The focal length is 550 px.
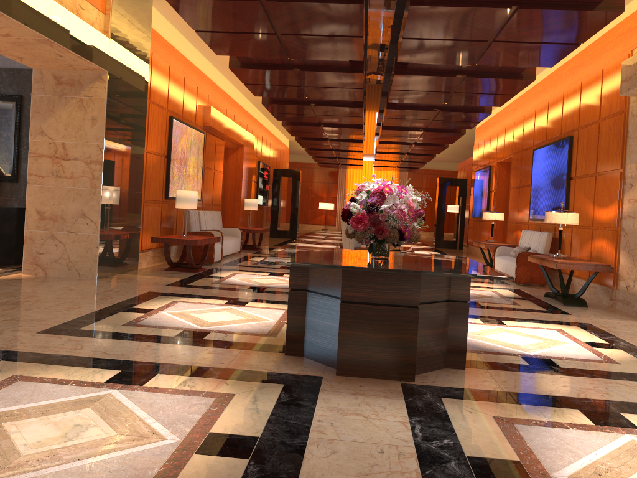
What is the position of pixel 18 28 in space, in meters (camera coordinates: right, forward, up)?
(-3.01, 5.55, 1.90)

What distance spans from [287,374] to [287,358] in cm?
37

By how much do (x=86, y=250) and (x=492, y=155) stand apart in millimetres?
11171

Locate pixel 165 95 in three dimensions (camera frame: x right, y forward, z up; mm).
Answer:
(-2616, 9442, 2079)

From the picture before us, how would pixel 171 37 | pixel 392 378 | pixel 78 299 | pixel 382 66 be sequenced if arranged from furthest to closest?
pixel 382 66, pixel 171 37, pixel 78 299, pixel 392 378

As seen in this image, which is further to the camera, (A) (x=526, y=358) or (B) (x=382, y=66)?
(B) (x=382, y=66)

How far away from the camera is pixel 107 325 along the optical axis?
15.5 feet

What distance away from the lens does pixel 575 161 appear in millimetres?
9045

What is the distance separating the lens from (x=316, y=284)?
3.99 m

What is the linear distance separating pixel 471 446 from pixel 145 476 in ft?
4.91

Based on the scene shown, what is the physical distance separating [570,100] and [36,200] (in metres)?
8.52

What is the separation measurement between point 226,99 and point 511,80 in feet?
23.9

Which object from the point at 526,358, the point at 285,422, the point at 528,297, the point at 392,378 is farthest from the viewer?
the point at 528,297

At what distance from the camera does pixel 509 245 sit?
1137 centimetres

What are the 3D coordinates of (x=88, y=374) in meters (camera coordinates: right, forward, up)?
(-1.41, 3.37, -0.97)

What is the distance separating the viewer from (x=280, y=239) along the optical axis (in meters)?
18.8

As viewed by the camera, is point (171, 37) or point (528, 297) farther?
point (171, 37)

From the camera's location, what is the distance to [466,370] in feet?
13.0

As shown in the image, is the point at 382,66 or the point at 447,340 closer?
the point at 447,340

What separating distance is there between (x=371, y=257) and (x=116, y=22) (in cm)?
527

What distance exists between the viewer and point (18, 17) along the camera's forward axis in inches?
210

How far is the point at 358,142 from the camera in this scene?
17.3m

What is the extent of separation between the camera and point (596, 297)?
8074 millimetres
